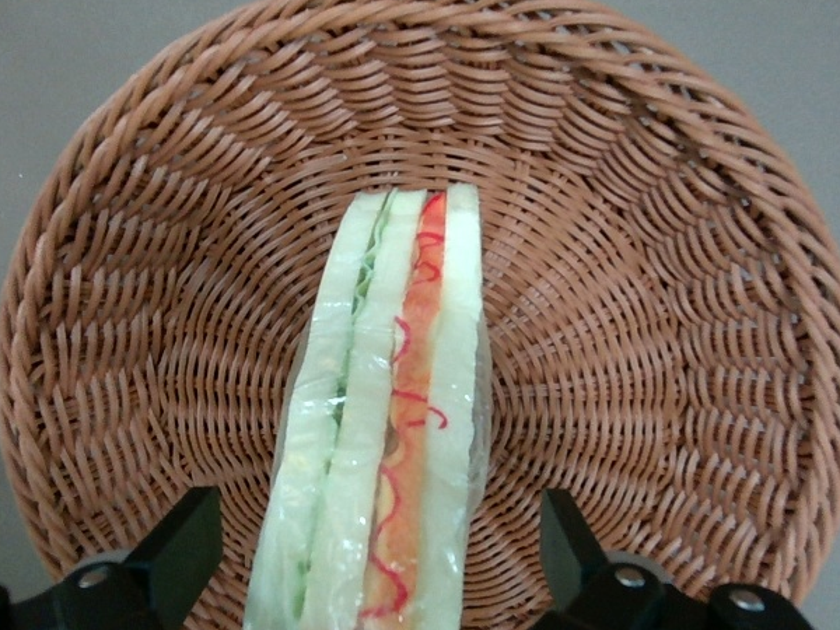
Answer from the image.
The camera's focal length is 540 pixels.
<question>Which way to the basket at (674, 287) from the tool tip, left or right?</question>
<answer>Right</answer>
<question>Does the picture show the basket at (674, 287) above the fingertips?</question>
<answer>Yes</answer>
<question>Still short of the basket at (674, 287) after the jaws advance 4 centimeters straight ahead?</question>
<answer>Yes</answer>
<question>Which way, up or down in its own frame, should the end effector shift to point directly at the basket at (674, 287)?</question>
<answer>Up</answer>
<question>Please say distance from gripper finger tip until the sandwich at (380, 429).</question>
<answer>Approx. 37 millimeters</answer>
